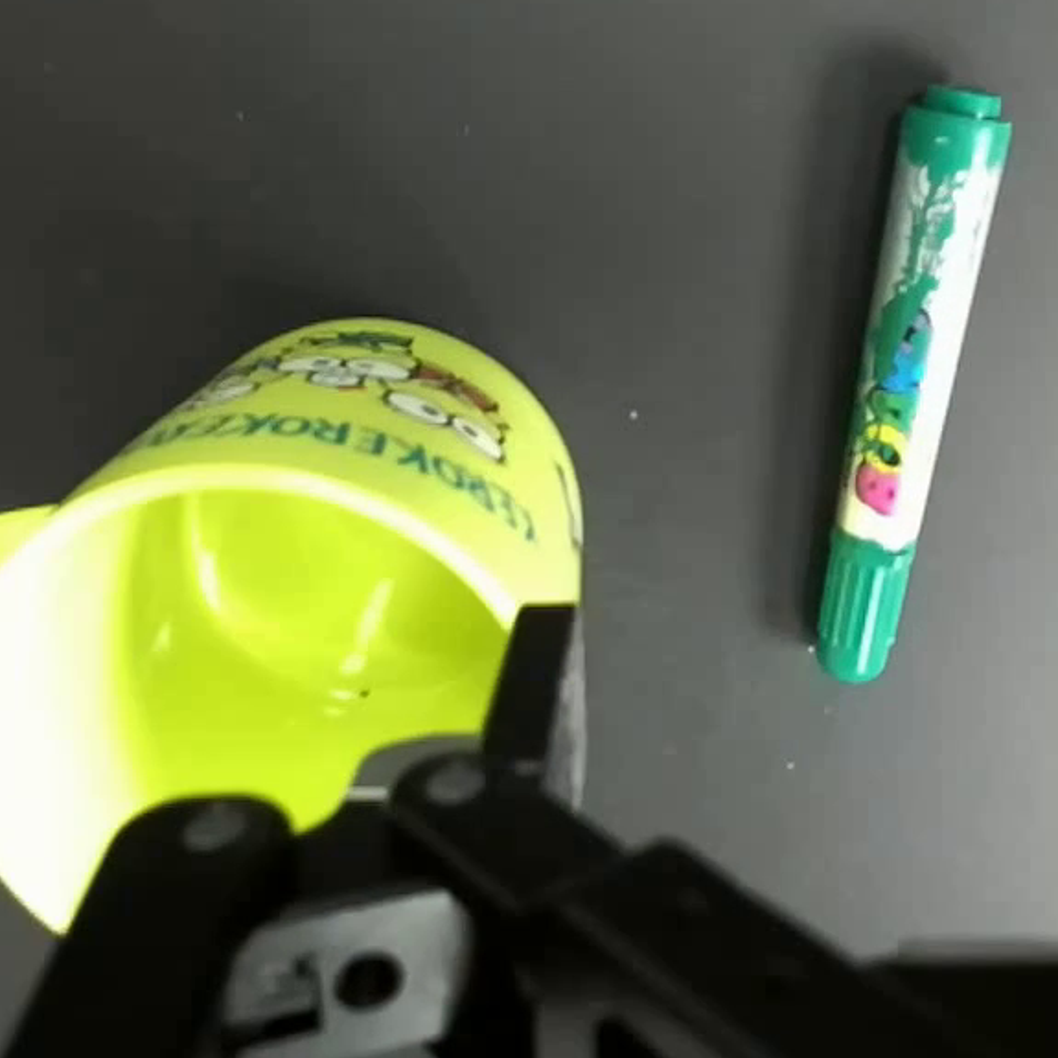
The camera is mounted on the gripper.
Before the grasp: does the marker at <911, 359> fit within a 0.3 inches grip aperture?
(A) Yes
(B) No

B

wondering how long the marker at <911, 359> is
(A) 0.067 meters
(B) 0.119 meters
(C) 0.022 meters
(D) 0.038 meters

B

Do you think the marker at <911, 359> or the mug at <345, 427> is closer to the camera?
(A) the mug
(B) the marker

A

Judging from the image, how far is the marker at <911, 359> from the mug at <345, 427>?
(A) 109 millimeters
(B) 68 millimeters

A

